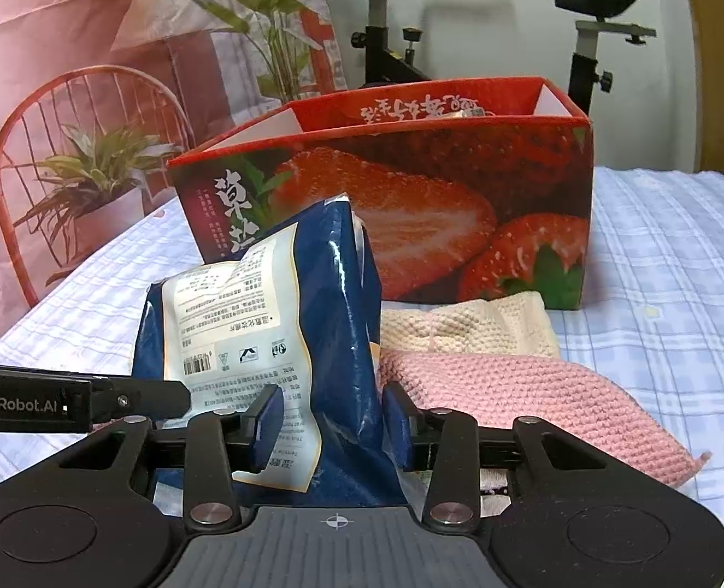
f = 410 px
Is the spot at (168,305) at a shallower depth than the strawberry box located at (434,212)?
Yep.
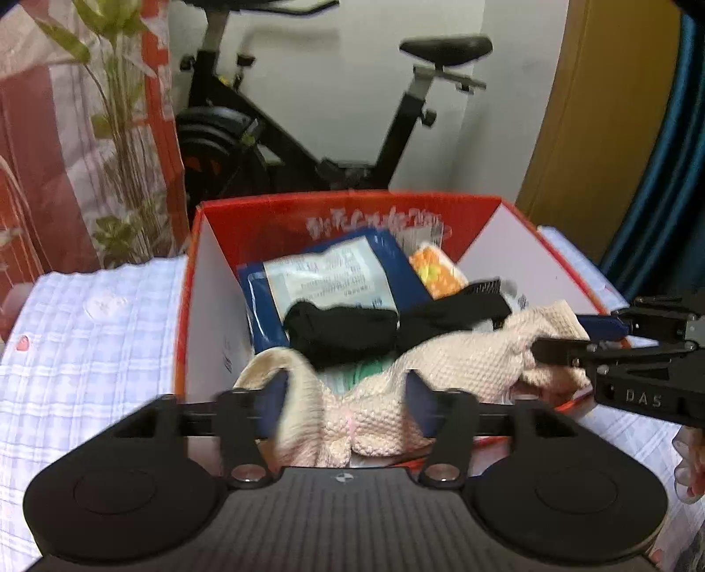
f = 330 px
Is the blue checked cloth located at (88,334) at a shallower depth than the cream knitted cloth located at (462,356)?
Nope.
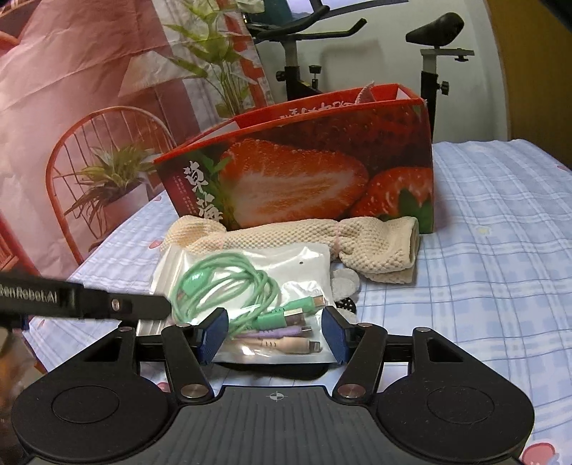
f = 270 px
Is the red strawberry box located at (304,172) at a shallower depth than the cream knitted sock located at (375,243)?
Nope.
